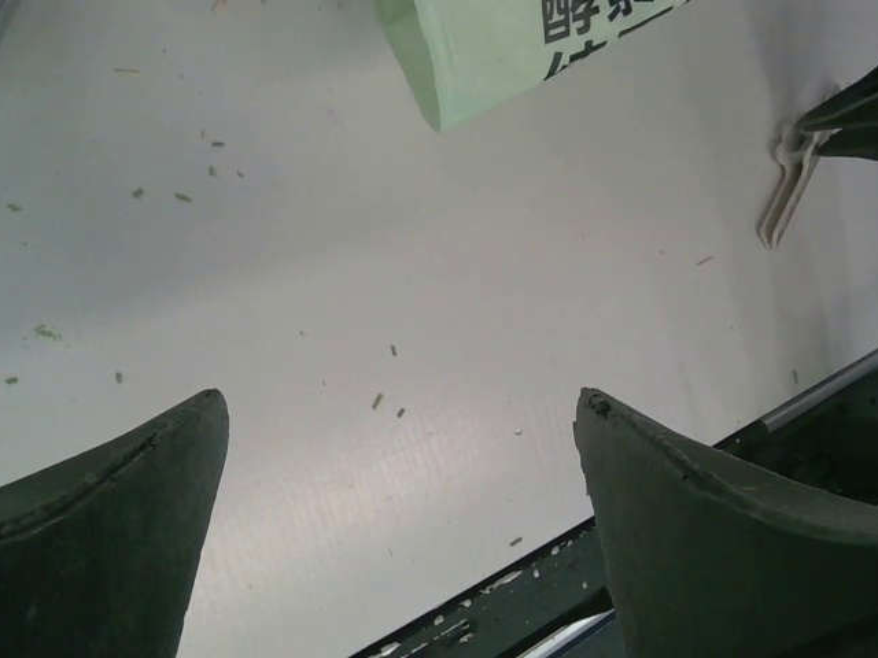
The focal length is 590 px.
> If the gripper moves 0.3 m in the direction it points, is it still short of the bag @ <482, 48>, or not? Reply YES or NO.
NO
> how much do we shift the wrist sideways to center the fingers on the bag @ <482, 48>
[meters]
right by 0.028 m
